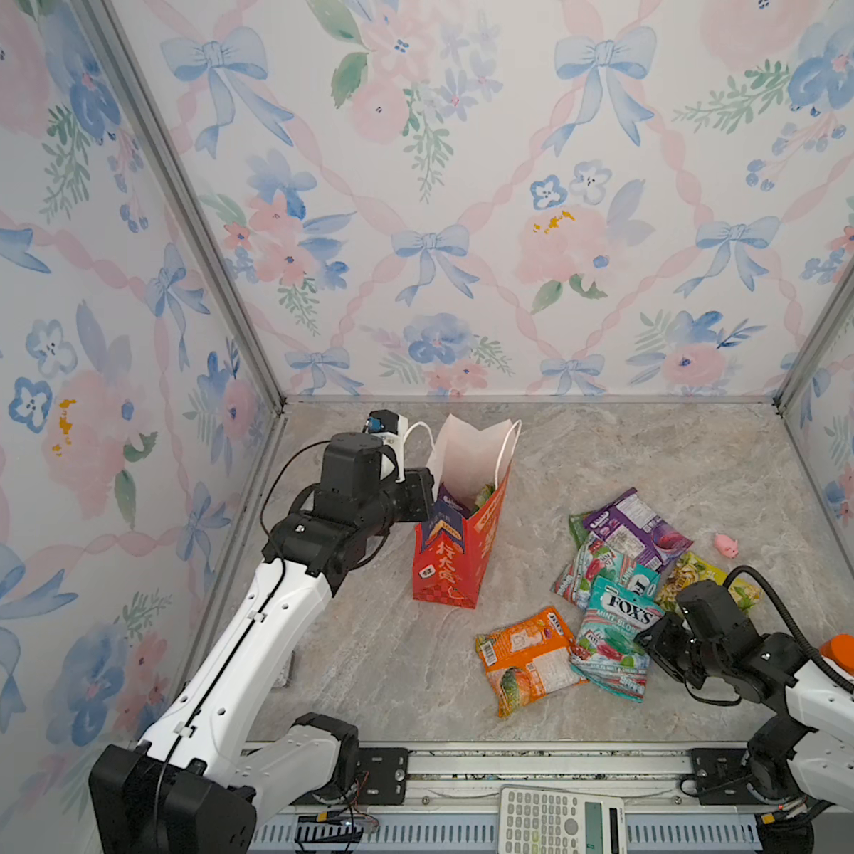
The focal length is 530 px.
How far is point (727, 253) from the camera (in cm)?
99.4
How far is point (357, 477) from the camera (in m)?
0.570
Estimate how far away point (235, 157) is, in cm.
86.2
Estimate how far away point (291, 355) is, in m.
1.176
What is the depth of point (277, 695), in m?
0.824
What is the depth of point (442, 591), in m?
0.903
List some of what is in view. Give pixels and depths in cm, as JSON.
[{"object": "red paper gift bag", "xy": [467, 467], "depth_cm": 91.0}, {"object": "purple Fox's berries packet", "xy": [449, 516], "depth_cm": 75.1}, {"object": "yellow nut snack packet", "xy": [687, 569], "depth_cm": 93.7}, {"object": "pink small toy", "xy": [726, 546], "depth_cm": 96.9}, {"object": "orange snack packet", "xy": [536, 656], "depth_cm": 84.2}, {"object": "aluminium base rail", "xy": [427, 795], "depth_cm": 74.0}]
